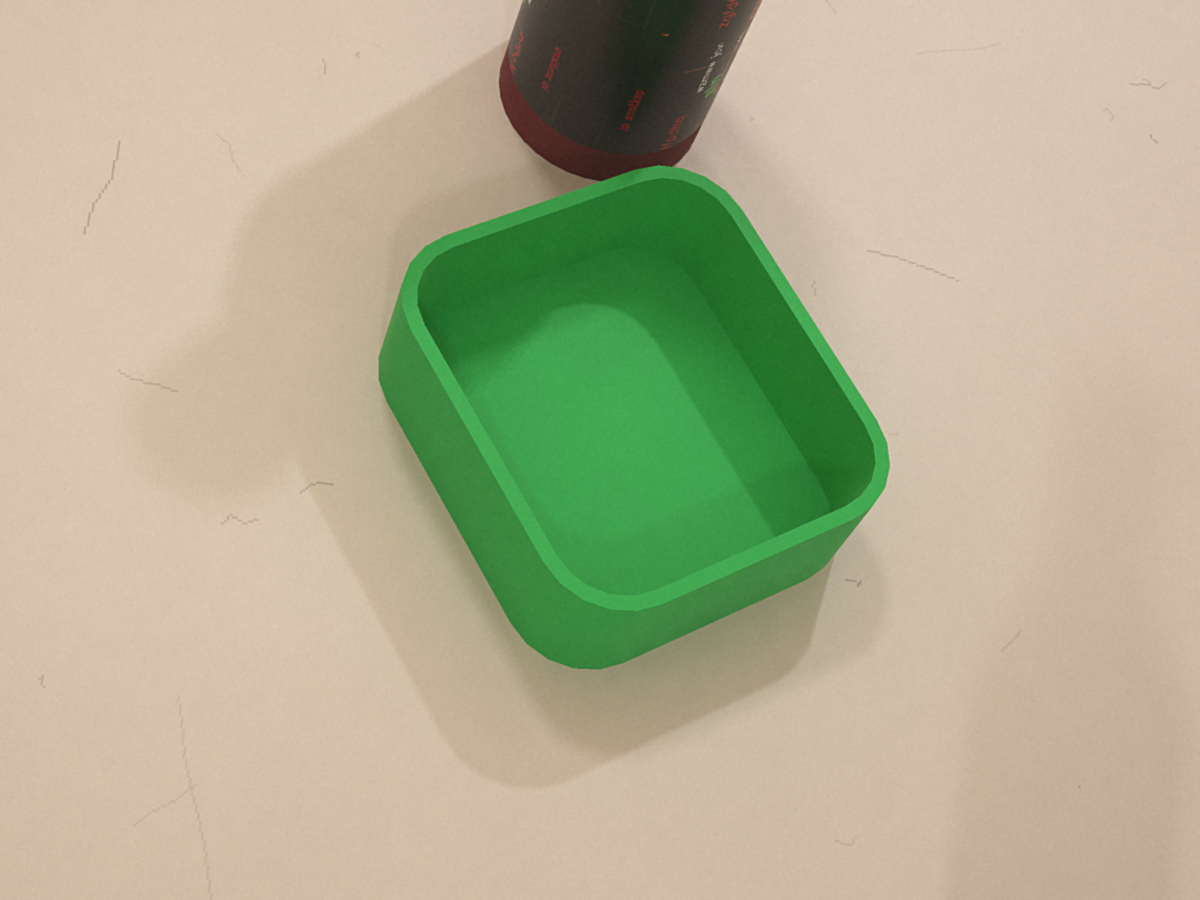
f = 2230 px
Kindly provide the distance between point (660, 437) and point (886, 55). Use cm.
17.3 centimeters
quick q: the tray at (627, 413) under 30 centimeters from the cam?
No
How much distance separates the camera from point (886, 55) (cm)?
72.8 centimeters
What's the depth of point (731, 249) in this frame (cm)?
63.8 centimeters
